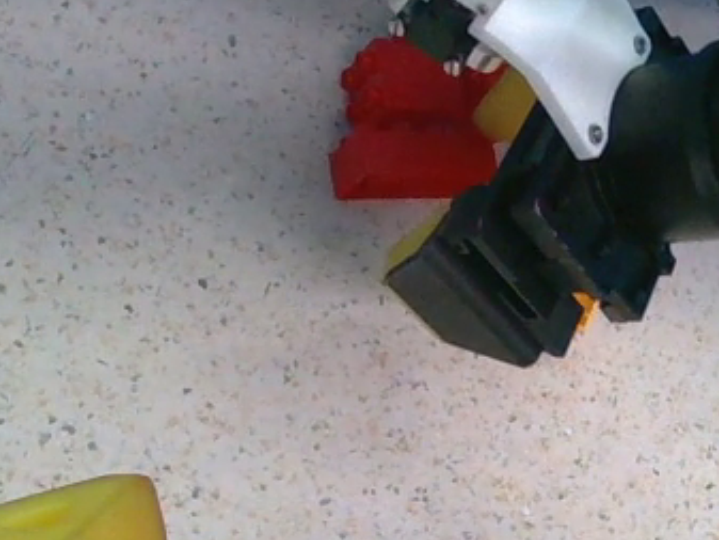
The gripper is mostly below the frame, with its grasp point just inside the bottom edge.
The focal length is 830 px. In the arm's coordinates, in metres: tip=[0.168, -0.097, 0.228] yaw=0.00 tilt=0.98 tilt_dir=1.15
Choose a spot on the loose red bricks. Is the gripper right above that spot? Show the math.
Loose red bricks: pixel (414, 124)
Spot straight below the gripper: (120, 538)
Error right in the picture ≈ 0.088 m
Error up in the picture ≈ 0.164 m
Picture right, in the arm's axes = (cos(yaw), sin(yaw)) = (cos(0.00), sin(0.00)) = (1.000, 0.000)
Picture up, in the arm's axes = (-sin(yaw), cos(yaw)) = (0.000, 1.000)
Move = error right × picture right + error up × picture up = 0.088 × (1.000, 0.000) + 0.164 × (0.000, 1.000) = (0.088, 0.164) m
Goal = tip + move = (0.168, -0.097) + (0.088, 0.164) = (0.256, 0.067) m
Distance to move = √(0.088² + 0.164²) = 0.186 m
Lined up (within 0.02 m)? 0.186 ≥ 0.02, so no
